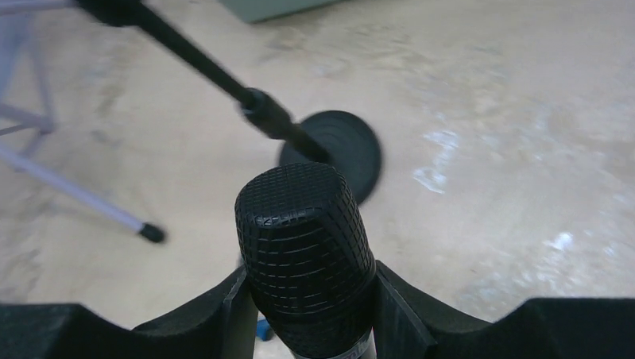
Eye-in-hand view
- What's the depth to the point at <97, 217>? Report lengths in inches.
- about 18.1 in
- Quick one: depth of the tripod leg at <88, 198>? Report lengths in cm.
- about 37.0 cm
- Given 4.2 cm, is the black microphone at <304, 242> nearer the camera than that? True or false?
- false
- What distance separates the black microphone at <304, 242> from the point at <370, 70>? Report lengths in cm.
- about 30.1 cm
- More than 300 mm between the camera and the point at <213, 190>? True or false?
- true
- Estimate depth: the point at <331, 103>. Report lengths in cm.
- about 37.0 cm
